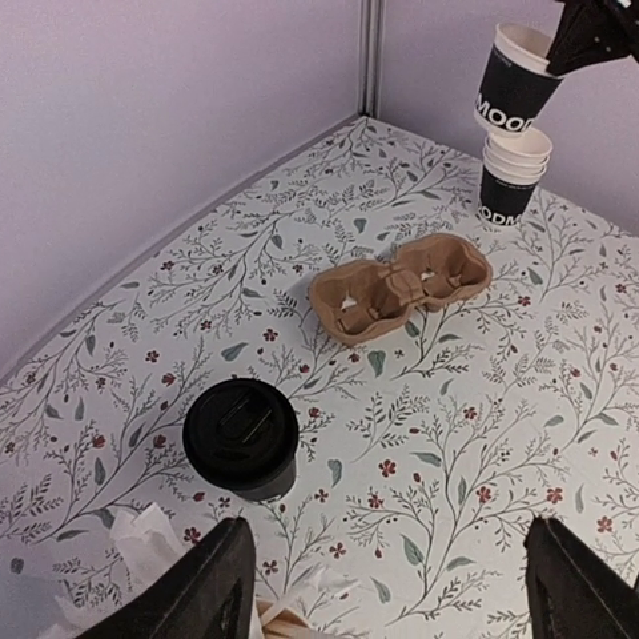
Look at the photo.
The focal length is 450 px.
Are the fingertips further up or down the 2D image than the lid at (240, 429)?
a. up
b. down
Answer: b. down
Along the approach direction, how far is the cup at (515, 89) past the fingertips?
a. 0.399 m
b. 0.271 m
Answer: a. 0.399 m
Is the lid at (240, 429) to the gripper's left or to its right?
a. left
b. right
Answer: a. left
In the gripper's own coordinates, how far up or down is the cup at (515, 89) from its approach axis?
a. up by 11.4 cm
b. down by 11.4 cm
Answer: a. up by 11.4 cm
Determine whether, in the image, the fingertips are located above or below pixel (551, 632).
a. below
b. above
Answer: b. above
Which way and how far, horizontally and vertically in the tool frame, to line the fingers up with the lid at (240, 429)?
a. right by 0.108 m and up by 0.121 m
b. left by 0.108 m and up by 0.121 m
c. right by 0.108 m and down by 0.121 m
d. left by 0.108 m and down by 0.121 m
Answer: d. left by 0.108 m and down by 0.121 m
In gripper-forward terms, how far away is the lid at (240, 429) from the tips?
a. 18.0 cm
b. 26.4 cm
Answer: a. 18.0 cm
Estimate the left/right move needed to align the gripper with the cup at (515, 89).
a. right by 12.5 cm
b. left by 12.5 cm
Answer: a. right by 12.5 cm
